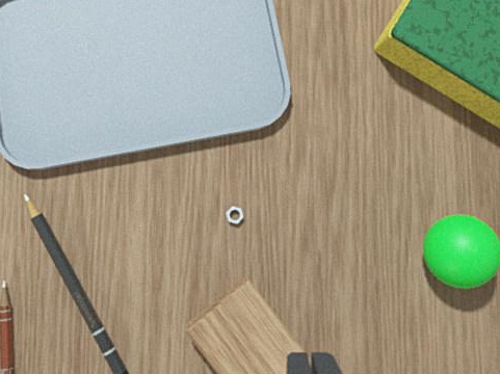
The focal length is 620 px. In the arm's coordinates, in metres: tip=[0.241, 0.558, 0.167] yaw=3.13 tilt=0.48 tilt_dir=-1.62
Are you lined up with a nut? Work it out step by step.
Nut: pixel (238, 210)
Where the gripper would land: (228, 262)
Error right in the picture ≈ 0.007 m
Error up in the picture ≈ 0.031 m
Picture right, in the arm's axes = (cos(yaw), sin(yaw)) = (cos(3.13), sin(3.13)) = (-1.000, 0.012)
Picture up, in the arm's axes = (-sin(yaw), cos(yaw)) = (-0.012, -1.000)
Move = error right × picture right + error up × picture up = 0.007 × (-1.000, 0.012) + 0.031 × (-0.012, -1.000) = (-0.007, -0.031) m
Goal = tip + move = (0.241, 0.558) + (-0.007, -0.031) = (0.234, 0.527) m
Distance to move = √((-0.007)² + (-0.031)²) = 0.032 m
Lined up (within 0.02 m)? 0.032 ≥ 0.02, so no
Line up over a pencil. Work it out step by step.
Pencil: pixel (76, 290)
Where the gripper would land: (228, 262)
Error right in the picture ≈ -0.092 m
Error up in the picture ≈ -0.016 m
Picture right, in the arm's axes = (cos(yaw), sin(yaw)) = (cos(3.13), sin(3.13)) = (-1.000, 0.012)
Picture up, in the arm's axes = (-sin(yaw), cos(yaw)) = (-0.012, -1.000)
Move = error right × picture right + error up × picture up = -0.092 × (-1.000, 0.012) + (-0.016) × (-0.012, -1.000) = (0.092, 0.015) m
Goal = tip + move = (0.241, 0.558) + (0.092, 0.015) = (0.333, 0.573) m
Distance to move = √(0.092² + 0.015²) = 0.093 m
Lined up to begin with (within 0.02 m)? 0.093 ≥ 0.02, so no
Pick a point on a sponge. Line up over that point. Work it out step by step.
Sponge: pixel (491, 42)
Where the gripper would land: (228, 262)
Error right in the picture ≈ 0.155 m
Error up in the picture ≈ 0.130 m
Picture right, in the arm's axes = (cos(yaw), sin(yaw)) = (cos(3.13), sin(3.13)) = (-1.000, 0.012)
Picture up, in the arm's axes = (-sin(yaw), cos(yaw)) = (-0.012, -1.000)
Move = error right × picture right + error up × picture up = 0.155 × (-1.000, 0.012) + 0.130 × (-0.012, -1.000) = (-0.157, -0.128) m
Goal = tip + move = (0.241, 0.558) + (-0.157, -0.128) = (0.084, 0.430) m
Distance to move = √((-0.157)² + (-0.128)²) = 0.203 m
Lined up to begin with (within 0.02 m)? 0.203 ≥ 0.02, so no
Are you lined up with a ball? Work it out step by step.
Ball: pixel (462, 251)
Where the gripper would land: (228, 262)
Error right in the picture ≈ 0.129 m
Error up in the picture ≈ 0.008 m
Picture right, in the arm's axes = (cos(yaw), sin(yaw)) = (cos(3.13), sin(3.13)) = (-1.000, 0.012)
Picture up, in the arm's axes = (-sin(yaw), cos(yaw)) = (-0.012, -1.000)
Move = error right × picture right + error up × picture up = 0.129 × (-1.000, 0.012) + 0.008 × (-0.012, -1.000) = (-0.129, -0.006) m
Goal = tip + move = (0.241, 0.558) + (-0.129, -0.006) = (0.112, 0.552) m
Distance to move = √((-0.129)² + (-0.006)²) = 0.129 m
Lined up (within 0.02 m)? 0.129 ≥ 0.02, so no
